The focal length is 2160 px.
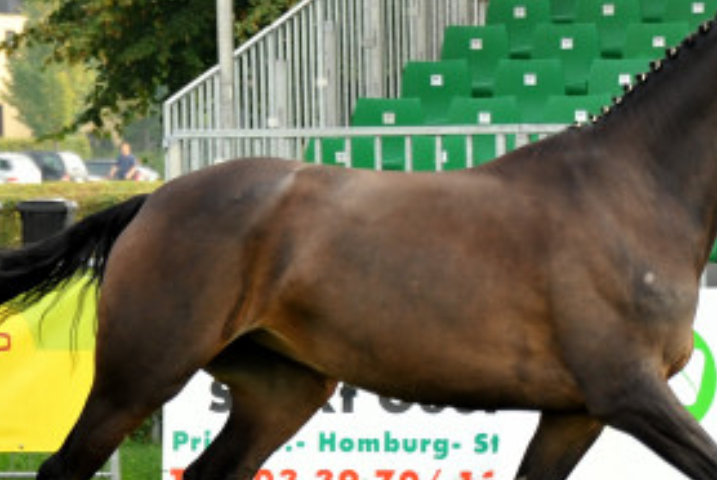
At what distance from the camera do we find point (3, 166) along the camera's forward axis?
5710 cm

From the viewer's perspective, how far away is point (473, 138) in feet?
42.0

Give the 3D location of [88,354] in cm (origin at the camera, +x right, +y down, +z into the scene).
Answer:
(-158, 67, 1263)

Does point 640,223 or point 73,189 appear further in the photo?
point 73,189

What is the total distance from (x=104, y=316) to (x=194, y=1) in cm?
2198

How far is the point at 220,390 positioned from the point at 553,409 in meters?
5.43

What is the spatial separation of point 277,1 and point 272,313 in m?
21.0

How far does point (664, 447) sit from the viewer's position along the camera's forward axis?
689cm

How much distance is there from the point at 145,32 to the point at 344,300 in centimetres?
2235

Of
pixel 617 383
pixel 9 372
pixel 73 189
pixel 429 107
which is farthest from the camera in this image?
pixel 73 189

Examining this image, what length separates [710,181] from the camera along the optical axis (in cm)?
714

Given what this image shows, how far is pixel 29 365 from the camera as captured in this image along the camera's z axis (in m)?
12.6

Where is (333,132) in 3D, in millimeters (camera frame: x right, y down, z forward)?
(-143, -624, 12598)

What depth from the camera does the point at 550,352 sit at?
7009 mm

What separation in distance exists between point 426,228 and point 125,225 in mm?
1197

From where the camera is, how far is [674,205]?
7.10 m

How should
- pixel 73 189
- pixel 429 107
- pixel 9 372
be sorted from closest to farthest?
pixel 9 372 → pixel 429 107 → pixel 73 189

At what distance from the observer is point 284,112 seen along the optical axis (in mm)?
15834

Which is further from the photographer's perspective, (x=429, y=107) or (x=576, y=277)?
(x=429, y=107)

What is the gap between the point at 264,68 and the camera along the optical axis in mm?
15787

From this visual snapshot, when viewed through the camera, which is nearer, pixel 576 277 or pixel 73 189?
pixel 576 277

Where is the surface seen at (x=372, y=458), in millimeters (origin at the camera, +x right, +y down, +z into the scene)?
(81, 1251, 12363)

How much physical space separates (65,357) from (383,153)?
2318 millimetres
